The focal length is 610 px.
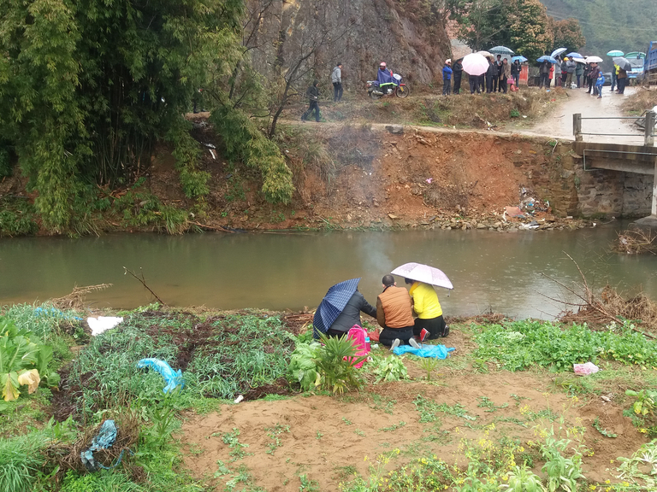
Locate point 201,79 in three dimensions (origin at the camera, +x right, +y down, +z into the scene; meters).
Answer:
(-3.47, -4.56, 16.86)

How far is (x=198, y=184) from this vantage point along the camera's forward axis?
19.0m

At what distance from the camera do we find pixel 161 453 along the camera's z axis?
189 inches

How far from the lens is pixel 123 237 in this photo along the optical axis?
18.2 metres

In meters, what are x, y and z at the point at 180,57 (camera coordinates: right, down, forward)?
(-3.98, -5.07, 16.56)

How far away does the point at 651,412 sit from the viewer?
516cm

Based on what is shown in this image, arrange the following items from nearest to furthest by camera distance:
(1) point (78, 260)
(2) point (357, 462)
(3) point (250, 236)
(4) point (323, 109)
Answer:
(2) point (357, 462) < (1) point (78, 260) < (3) point (250, 236) < (4) point (323, 109)

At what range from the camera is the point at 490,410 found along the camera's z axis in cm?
556

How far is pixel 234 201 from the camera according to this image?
1975 centimetres

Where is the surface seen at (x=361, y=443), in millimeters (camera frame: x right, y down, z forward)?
(274, 1636, 5012)

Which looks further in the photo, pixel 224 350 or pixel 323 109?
pixel 323 109

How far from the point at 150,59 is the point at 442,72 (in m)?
14.0

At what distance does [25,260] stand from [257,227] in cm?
658

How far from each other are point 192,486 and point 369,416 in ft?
5.71

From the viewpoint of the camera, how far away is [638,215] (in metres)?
20.0

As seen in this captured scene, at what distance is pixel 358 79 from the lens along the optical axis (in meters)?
26.2

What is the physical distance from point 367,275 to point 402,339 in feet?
19.0

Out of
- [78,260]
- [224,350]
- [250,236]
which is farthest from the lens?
[250,236]

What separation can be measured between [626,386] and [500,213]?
1419 cm

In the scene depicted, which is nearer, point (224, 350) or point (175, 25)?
point (224, 350)

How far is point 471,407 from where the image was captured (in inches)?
223

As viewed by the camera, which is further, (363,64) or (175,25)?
(363,64)

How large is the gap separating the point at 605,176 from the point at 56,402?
18.4 meters
